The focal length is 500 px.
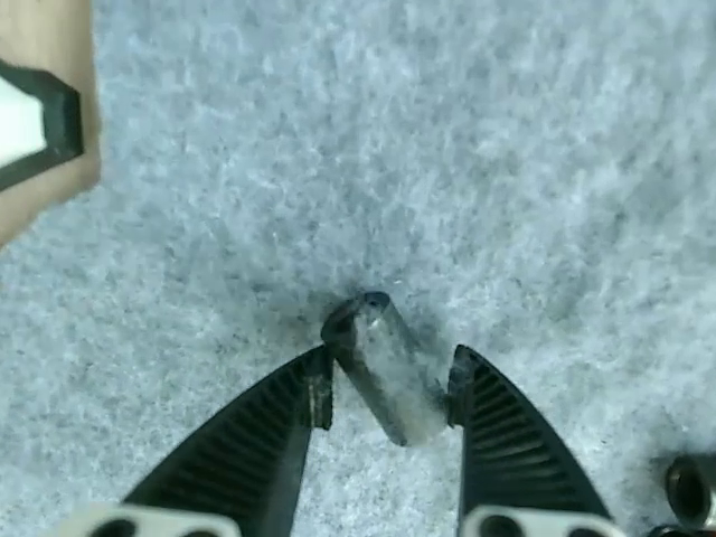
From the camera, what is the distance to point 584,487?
8.6cm

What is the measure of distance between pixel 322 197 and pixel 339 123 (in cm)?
1.7

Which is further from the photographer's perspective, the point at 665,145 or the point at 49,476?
the point at 49,476

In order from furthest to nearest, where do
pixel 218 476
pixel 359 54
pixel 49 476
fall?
pixel 49 476 > pixel 359 54 > pixel 218 476

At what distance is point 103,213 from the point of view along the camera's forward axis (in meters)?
0.12

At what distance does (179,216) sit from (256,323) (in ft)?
0.10

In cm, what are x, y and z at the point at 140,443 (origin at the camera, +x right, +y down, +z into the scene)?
(-6.2, 4.7, 13.5)

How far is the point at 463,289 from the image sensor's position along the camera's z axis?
0.12 m

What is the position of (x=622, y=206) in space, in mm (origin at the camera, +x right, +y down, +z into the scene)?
(57, -14, 115)

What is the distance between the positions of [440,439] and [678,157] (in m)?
0.09

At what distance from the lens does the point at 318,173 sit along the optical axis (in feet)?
0.37

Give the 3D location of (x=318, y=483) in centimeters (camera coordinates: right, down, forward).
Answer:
(-1.5, 6.0, 14.1)

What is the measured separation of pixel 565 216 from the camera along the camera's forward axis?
11.6cm

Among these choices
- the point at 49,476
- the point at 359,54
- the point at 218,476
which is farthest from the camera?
the point at 49,476

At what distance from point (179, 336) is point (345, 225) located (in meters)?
0.05

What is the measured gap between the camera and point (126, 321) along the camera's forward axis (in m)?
0.12

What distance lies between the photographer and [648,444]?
0.454 ft

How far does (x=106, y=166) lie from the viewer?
0.366 feet

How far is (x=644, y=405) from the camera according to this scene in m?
0.13

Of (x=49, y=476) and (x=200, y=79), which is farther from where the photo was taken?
(x=49, y=476)

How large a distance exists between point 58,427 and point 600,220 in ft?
0.48

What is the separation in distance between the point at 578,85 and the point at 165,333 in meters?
0.11

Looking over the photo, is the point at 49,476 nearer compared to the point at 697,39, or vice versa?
the point at 697,39
